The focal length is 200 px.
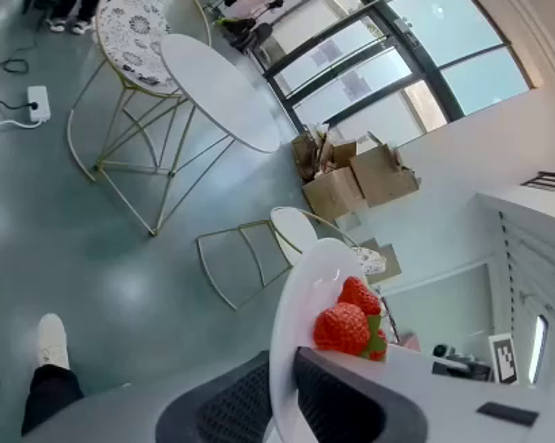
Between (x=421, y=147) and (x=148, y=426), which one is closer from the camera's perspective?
(x=148, y=426)

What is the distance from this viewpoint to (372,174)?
2730 mm

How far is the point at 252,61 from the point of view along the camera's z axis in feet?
11.909

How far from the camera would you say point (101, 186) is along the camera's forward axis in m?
0.754

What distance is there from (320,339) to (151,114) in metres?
1.532

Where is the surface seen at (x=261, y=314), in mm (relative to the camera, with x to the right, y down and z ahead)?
(-100, 578, 1191)

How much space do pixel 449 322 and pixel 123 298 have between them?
4.980 m

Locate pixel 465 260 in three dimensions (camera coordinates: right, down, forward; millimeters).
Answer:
(3318, 572, 2807)

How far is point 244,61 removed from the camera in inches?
130.72

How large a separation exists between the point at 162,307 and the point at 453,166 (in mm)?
4002

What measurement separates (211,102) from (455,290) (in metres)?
4.502

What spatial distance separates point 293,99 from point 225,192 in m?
3.120

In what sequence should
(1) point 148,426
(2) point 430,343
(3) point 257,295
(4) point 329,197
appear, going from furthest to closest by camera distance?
1. (2) point 430,343
2. (4) point 329,197
3. (3) point 257,295
4. (1) point 148,426

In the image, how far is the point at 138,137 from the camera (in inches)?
39.96

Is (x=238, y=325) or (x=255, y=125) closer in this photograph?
(x=255, y=125)

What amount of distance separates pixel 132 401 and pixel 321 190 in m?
2.602

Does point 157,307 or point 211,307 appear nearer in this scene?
point 157,307

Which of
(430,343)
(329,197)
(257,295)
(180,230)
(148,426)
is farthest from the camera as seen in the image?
(430,343)

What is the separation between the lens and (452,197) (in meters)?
2.761

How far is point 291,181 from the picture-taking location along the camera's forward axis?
2.596 m

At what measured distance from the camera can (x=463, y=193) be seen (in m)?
2.675

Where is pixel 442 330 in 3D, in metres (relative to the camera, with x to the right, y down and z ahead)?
(3.395, 2.126, 3.116)

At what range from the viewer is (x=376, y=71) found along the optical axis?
3022mm
